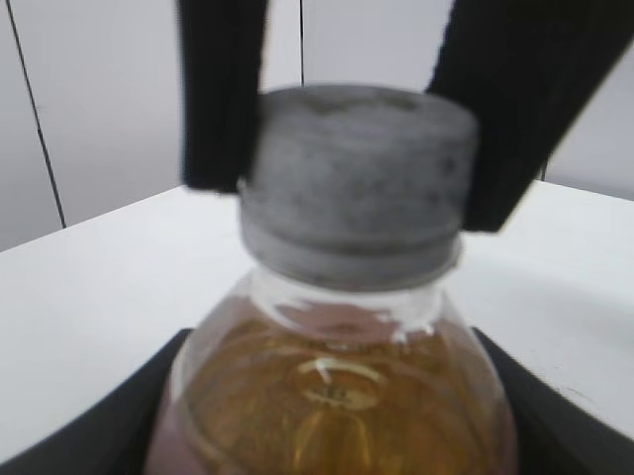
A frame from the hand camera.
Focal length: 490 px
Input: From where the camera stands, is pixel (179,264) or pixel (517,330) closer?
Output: That would be pixel (517,330).
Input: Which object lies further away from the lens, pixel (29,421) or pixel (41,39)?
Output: Pixel (41,39) is farther.
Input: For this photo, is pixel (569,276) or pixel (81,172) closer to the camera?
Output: Pixel (569,276) is the nearer one.
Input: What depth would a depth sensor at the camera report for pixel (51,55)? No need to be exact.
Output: That's 21 in.
